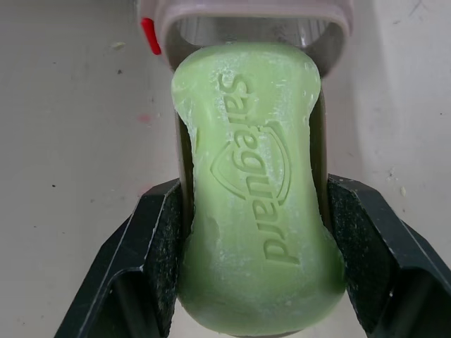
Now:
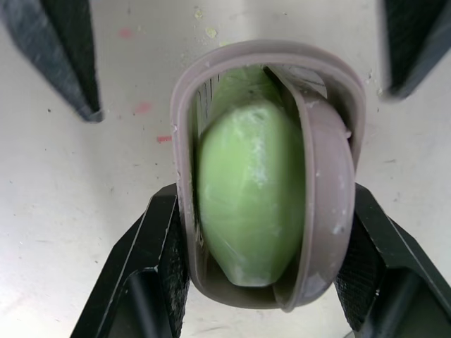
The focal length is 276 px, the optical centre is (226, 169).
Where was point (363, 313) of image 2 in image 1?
on the gripper
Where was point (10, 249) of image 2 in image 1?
out of view
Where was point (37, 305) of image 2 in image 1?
out of view
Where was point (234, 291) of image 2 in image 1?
moved
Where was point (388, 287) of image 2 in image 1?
on the gripper
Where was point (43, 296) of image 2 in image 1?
out of view
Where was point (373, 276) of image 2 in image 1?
on the gripper
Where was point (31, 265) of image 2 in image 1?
out of view
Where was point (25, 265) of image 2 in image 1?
out of view
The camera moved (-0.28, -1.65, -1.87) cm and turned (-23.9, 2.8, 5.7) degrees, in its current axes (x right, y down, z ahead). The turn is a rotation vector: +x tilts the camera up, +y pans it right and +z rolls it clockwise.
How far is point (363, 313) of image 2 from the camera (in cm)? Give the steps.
Match in image 1: it moves with the camera, so can't triangulate
Depth by eye ≈ 6.3 cm
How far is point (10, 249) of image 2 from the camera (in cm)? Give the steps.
Match in image 1: out of view, so can't triangulate
Depth by eye ≈ 14.7 cm
